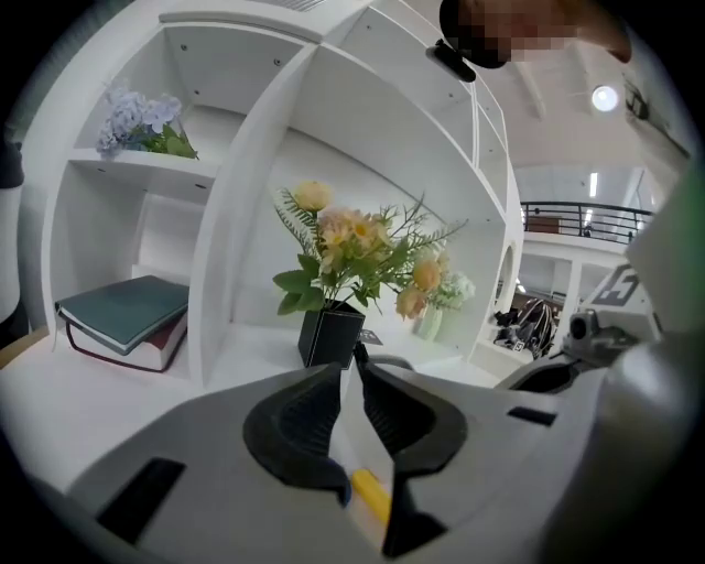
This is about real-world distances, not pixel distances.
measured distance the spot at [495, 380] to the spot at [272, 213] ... 0.777 m.
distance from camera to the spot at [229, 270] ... 0.238 m.
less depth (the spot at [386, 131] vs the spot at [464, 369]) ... The spot at [386, 131].
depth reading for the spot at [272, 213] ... 0.354 m.
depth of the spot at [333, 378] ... 0.087 m.
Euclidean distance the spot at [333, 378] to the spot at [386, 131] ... 0.436 m.
